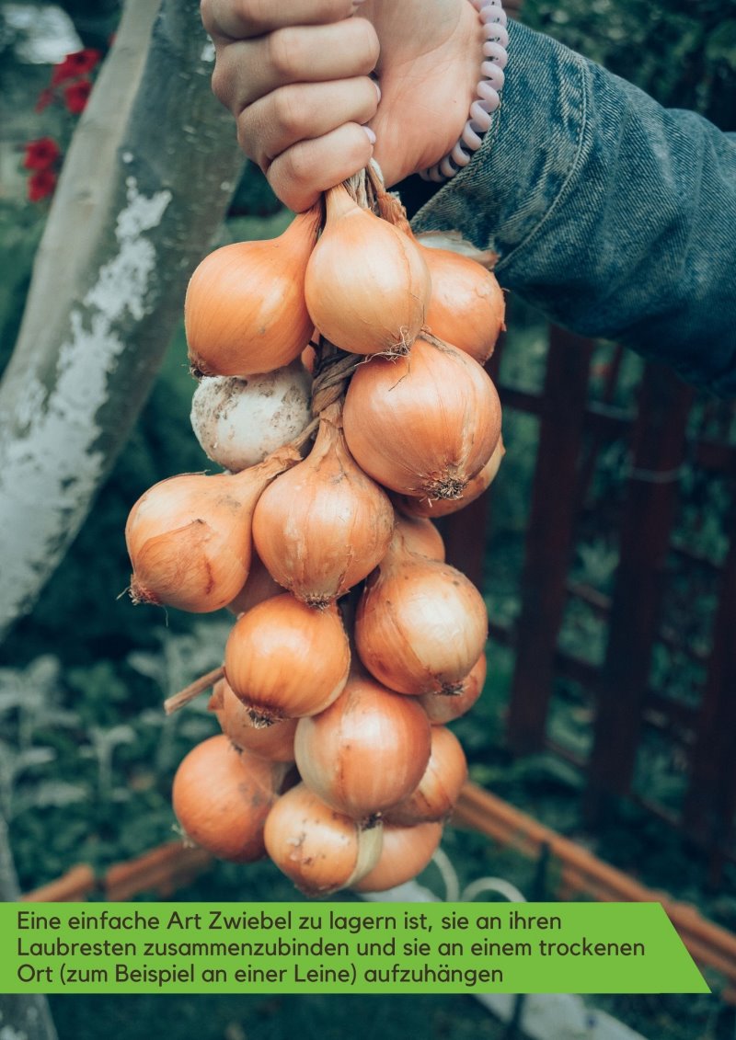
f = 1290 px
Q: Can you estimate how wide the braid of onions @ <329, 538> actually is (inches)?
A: 4.8 in
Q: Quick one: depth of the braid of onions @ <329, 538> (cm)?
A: 46.8 cm
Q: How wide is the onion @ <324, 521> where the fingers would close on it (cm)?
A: 5.1 cm
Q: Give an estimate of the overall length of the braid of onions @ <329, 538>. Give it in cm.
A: 27.4 cm
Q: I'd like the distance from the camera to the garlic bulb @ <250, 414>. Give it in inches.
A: 19.7 in
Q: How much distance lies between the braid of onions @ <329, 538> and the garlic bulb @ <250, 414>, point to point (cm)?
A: 6.5 cm
